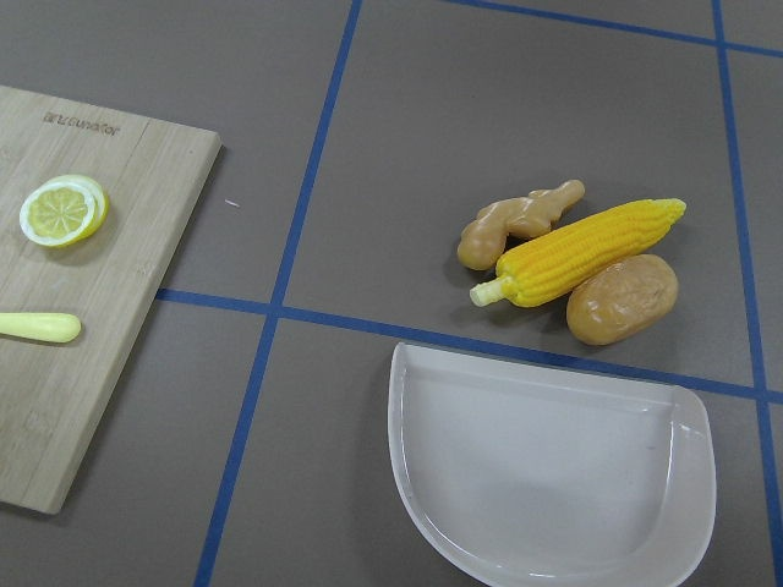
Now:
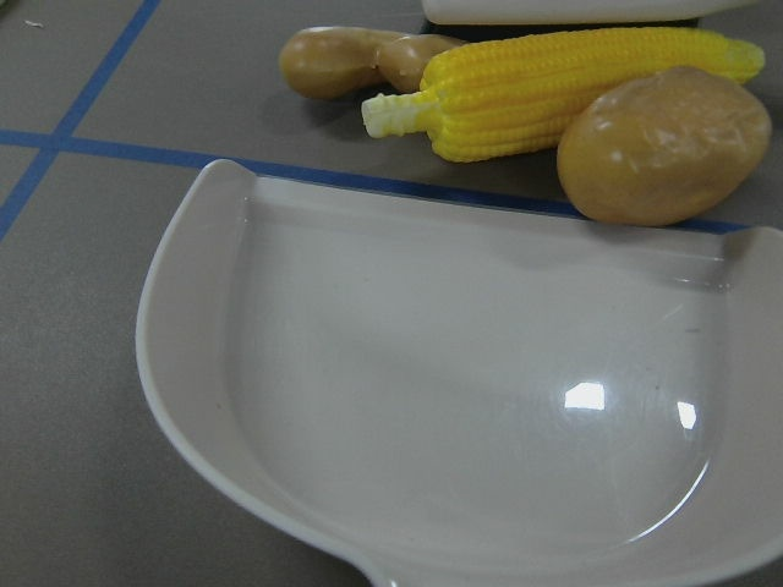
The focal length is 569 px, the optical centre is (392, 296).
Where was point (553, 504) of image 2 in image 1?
[577, 546]
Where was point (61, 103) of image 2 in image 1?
[269, 277]
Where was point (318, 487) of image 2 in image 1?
[463, 538]
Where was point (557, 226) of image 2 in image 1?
[581, 382]
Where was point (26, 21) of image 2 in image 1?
[226, 200]
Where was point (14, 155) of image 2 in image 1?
[250, 321]
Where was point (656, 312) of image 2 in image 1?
[633, 437]
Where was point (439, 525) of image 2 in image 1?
[523, 557]
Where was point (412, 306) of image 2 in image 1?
[502, 433]
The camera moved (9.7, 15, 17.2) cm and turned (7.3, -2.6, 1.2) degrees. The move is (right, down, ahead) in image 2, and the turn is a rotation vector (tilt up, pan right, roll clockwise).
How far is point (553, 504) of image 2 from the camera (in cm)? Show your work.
Match in image 1: (577, 546)
Lens distortion: small
Corrected for the turn = (577, 546) rotated by (-7.3, 2.6, -1.2) degrees = (626, 639)
Disparity in y = 639 - 504 = 135 px
Pixels from centre = 639 - 296 = 343 px
Depth = (focal length × move down - pixels from centre × move ahead) / disparity = (569 × 15 - 343 × 17.2) / 135 = (8535 - 5899.6) / 135 = 2635.4 / 135 = 19.5 cm
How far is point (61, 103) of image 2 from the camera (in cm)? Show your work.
Match in image 1: (269, 277)
Lens distortion: small
Corrected for the turn = (269, 277) rotated by (-7.3, 2.6, -1.2) degrees = (296, 352)
Disparity in y = 352 - 103 = 249 px
Pixels from centre = 352 - 296 = 56 px
Depth = (focal length × move down - pixels from centre × move ahead) / disparity = (569 × 15 - 56 × 17.2) / 249 = (8535 - 963.2) / 249 = 7571.8 / 249 = 30.4 cm
